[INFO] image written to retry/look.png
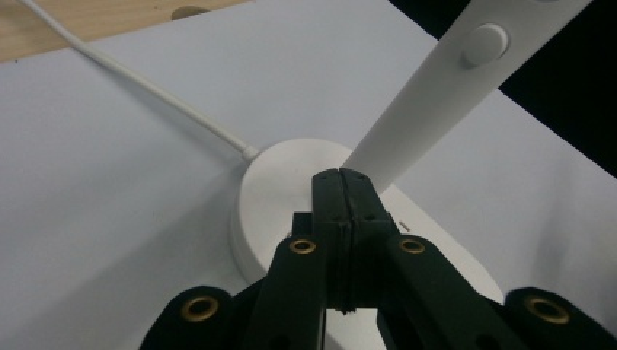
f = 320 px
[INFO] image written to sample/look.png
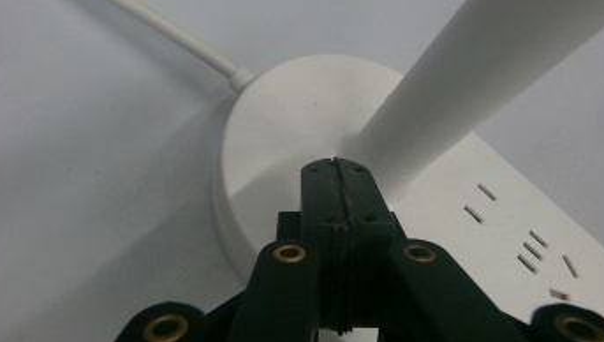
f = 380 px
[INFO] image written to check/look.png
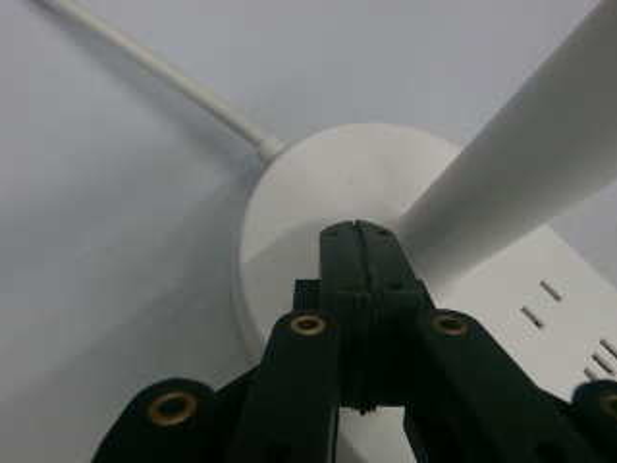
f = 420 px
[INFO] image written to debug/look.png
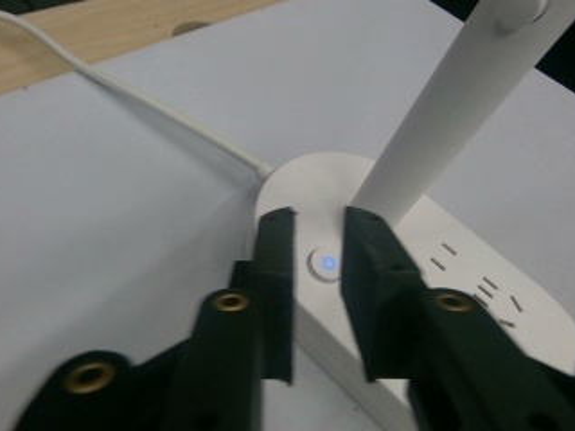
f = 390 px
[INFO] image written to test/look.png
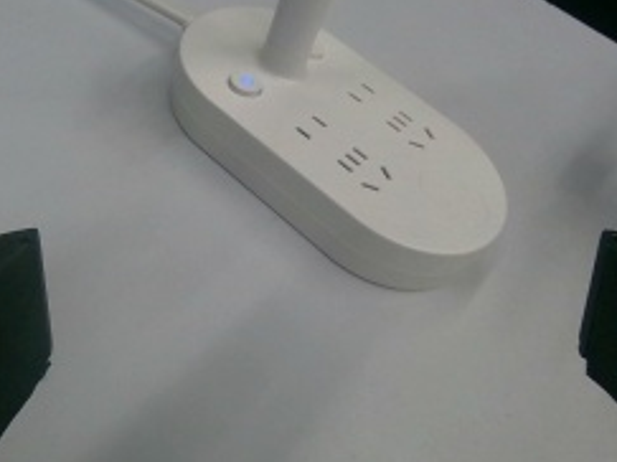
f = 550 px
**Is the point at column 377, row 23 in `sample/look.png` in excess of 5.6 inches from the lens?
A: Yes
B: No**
A

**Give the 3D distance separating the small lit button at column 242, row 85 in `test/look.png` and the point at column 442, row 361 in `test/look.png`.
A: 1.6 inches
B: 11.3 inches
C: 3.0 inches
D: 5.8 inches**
D

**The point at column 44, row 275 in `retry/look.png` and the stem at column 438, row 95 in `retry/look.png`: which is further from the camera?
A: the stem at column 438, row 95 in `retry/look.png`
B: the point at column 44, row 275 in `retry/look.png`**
B

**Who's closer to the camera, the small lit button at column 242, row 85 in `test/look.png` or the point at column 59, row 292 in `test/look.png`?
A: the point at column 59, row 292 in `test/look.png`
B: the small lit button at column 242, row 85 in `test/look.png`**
A

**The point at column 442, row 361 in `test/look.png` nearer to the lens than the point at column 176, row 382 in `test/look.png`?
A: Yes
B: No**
B

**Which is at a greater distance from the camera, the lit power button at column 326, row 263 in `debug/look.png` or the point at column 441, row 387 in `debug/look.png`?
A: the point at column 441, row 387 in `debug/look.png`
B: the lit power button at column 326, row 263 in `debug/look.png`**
B

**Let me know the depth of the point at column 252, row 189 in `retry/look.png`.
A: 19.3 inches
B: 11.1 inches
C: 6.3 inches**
C

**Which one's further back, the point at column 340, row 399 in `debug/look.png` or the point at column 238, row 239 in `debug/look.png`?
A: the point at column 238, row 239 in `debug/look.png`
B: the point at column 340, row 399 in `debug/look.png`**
A

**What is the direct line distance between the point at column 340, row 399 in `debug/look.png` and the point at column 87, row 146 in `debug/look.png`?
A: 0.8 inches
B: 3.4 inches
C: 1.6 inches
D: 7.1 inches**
D

